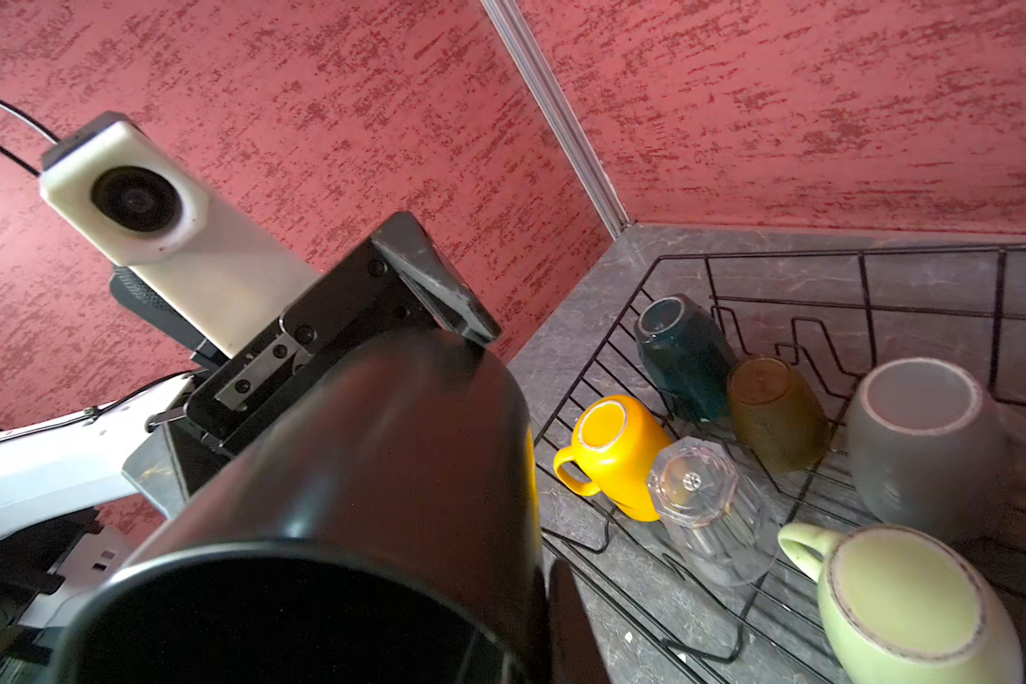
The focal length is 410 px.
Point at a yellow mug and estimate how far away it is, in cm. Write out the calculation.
Location: (619, 436)
Edges: (604, 492), (643, 404)
Span in the image = sqrt((643 - 604)^2 + (492 - 404)^2) = 96 px
Physical span ≈ 8.2 cm
Depth = focal length * physical span / span in the image = 410 * 8.2 / 96 = 35.0 cm
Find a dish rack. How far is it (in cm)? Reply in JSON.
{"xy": [740, 638], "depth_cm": 32.3}
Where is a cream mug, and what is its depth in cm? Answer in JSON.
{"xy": [918, 628], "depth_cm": 18.5}
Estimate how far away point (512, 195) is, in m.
0.77
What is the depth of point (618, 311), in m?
0.68
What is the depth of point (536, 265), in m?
0.83
